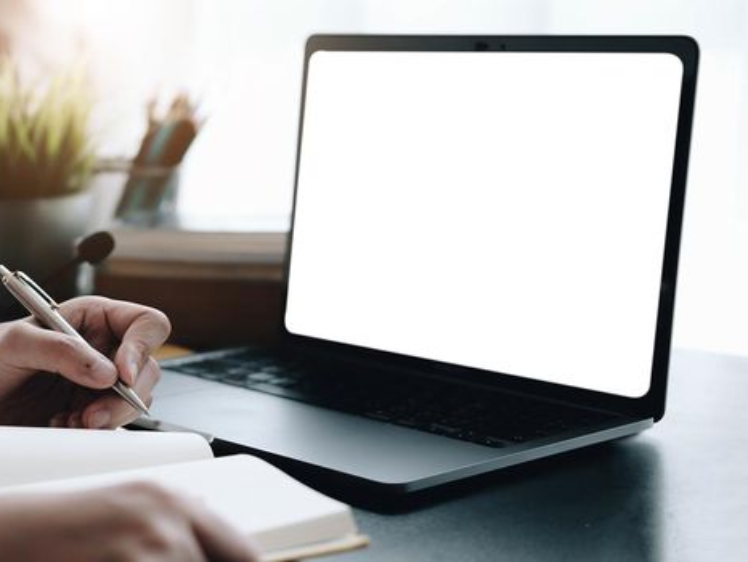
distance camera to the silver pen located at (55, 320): 1.11 m.
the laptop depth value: 1.22 m.
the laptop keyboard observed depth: 1.17 m.
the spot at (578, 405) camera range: 1.14 m.
